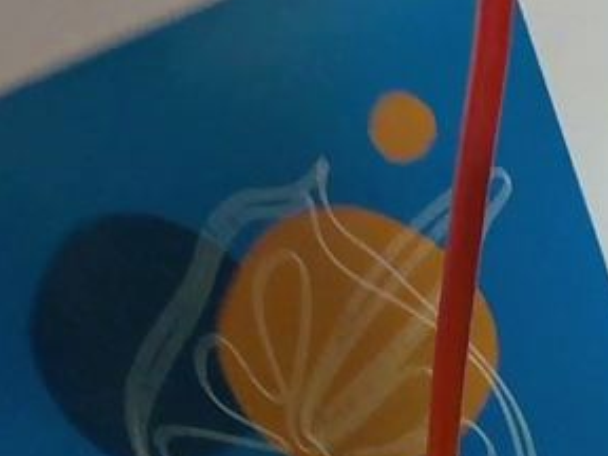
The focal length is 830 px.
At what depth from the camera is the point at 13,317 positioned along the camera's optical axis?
1.754ft

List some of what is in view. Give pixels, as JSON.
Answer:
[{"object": "red cable", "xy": [469, 235]}]

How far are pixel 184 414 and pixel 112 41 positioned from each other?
22.0cm

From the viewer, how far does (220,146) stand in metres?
0.464

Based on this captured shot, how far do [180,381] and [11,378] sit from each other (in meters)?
0.114

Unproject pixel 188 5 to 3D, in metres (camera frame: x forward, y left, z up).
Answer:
(0.450, 0.059, 0.117)

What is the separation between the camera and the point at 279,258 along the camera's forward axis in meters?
0.468

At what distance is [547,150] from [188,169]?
19.6cm

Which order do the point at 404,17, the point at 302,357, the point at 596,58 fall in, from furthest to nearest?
the point at 302,357, the point at 404,17, the point at 596,58

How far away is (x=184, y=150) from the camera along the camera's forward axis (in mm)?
471

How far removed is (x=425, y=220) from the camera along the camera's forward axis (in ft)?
1.430

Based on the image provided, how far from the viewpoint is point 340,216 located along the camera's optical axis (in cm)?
45.1

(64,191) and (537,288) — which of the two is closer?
(537,288)

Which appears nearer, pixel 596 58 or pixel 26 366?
pixel 596 58

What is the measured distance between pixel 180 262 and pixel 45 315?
3.88 inches

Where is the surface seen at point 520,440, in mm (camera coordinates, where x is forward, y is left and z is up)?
(449, -120, -118)

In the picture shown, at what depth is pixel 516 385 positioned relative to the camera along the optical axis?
44.2 cm

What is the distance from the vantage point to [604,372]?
1.390ft
